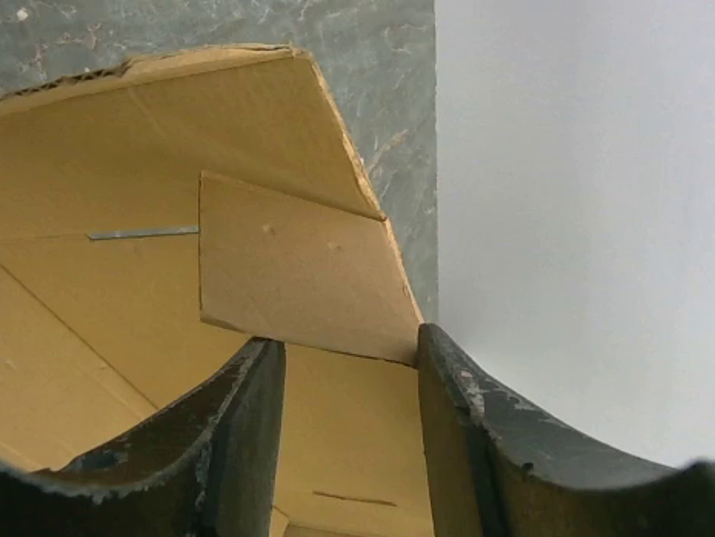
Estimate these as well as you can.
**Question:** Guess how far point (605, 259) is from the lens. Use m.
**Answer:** 0.701 m

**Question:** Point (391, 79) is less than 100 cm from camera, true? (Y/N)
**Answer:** Y

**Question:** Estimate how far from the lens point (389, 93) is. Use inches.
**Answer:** 22.6 in

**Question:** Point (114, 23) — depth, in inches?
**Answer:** 11.6 in

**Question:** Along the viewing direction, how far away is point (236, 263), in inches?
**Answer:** 6.2 in

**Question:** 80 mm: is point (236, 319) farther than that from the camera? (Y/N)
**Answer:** Y

